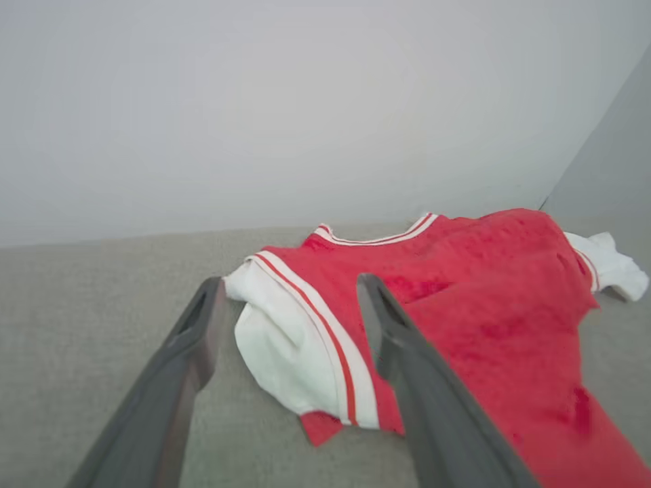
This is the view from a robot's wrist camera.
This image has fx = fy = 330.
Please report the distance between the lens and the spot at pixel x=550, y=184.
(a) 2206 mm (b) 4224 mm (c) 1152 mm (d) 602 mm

d

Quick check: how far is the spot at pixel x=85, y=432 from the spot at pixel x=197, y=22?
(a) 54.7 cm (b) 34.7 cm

b

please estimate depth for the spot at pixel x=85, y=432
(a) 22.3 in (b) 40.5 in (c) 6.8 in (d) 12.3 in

c

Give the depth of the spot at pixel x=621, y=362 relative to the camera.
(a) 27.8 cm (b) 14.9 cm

a

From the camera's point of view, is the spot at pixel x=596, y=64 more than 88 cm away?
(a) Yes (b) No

b

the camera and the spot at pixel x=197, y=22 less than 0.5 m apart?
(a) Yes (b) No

a

